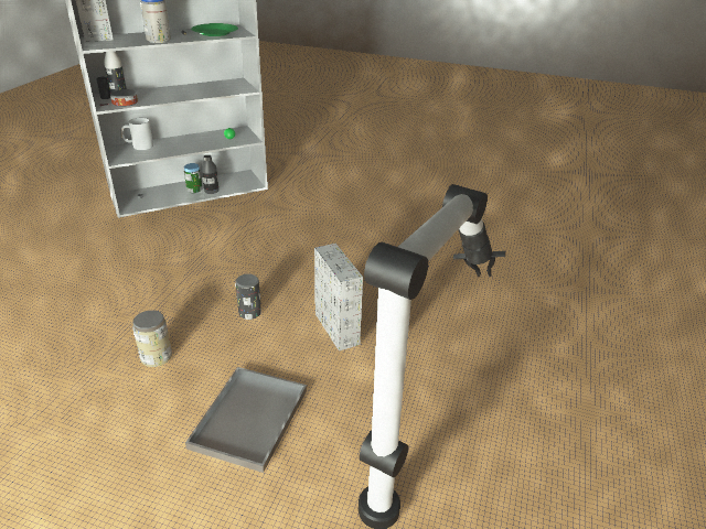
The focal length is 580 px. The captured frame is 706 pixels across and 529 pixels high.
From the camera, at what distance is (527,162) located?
2651mm

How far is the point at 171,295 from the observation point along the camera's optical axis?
1765 millimetres

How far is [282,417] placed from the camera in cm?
138.5

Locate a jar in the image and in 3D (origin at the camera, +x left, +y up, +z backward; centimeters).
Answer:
(152, 338), at (50.2, -18.7, -145.6)

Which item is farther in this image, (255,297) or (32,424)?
(255,297)

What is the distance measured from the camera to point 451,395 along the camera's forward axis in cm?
146.3

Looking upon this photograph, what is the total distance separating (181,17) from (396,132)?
1203 millimetres

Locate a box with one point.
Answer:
(338, 295)

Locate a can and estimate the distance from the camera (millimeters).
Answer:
[248,297], 1632 millimeters

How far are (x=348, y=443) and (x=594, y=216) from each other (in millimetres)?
1446

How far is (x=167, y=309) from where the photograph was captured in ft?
5.617

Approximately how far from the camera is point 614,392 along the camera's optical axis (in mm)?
1484

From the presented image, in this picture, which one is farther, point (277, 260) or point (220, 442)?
point (277, 260)

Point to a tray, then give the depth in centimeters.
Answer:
(247, 419), 137.7 centimeters

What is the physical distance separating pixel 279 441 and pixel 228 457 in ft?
0.392

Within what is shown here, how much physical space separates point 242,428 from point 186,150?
3.921 feet

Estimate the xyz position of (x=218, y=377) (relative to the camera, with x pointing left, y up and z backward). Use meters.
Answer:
(0.344, -0.290, -1.491)

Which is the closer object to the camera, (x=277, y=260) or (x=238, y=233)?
(x=277, y=260)

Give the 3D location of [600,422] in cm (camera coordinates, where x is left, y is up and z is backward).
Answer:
(-59.8, -38.2, -140.2)

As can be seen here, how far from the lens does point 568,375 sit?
1.532m

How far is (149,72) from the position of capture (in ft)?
6.907
